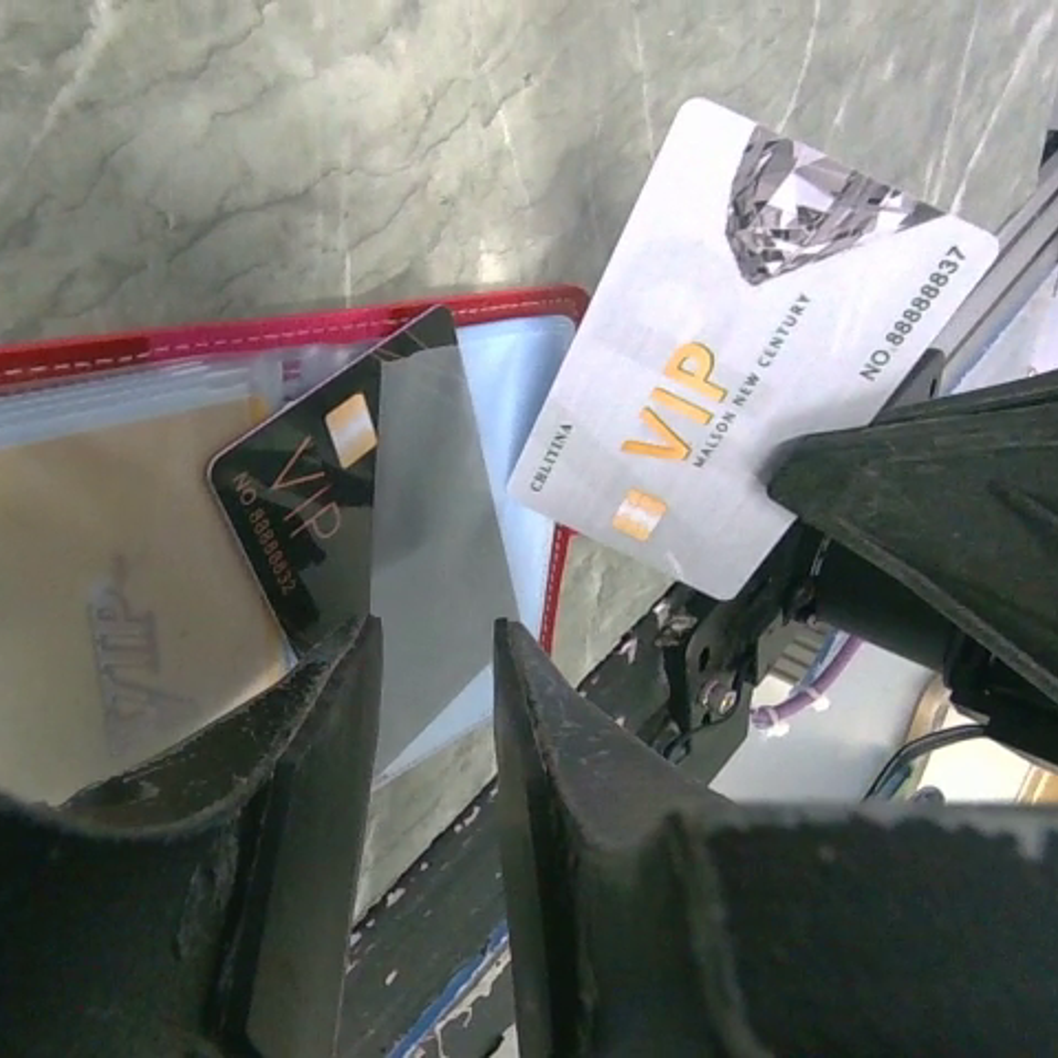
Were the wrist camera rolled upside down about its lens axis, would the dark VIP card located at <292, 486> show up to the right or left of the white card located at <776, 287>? right
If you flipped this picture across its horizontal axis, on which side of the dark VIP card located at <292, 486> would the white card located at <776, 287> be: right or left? right
